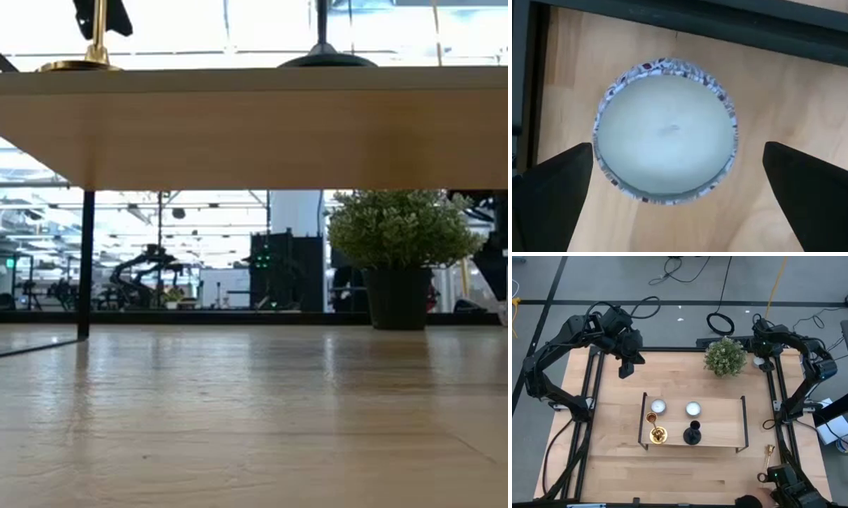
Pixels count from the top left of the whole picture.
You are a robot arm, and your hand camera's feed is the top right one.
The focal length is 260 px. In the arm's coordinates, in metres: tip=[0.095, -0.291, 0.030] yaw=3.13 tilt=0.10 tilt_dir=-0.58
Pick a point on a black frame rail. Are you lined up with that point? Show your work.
Black frame rail: at (716, 9)
Going straight down, the gripper lands at: (677, 143)
Error right in the image ≈ 0.015 m
Error up in the image ≈ 0.057 m
Image right, in the arm's axes = (cos(yaw), sin(yaw)) = (cos(3.13), sin(3.13)) = (-1.000, 0.012)
Image up, in the arm's axes = (-sin(yaw), cos(yaw)) = (-0.012, -1.000)
Move = error right × image right + error up × image up = 0.015 × (-1.000, 0.012) + 0.057 × (-0.012, -1.000) = (-0.016, -0.057) m
Target = tip + move = (0.095, -0.291) + (-0.016, -0.057) = (0.079, -0.348) m
Length of the move = √((-0.016)² + (-0.057)²) = 0.059 m
Lined up (within 0.02 m)? 0.059 ≥ 0.02, so no
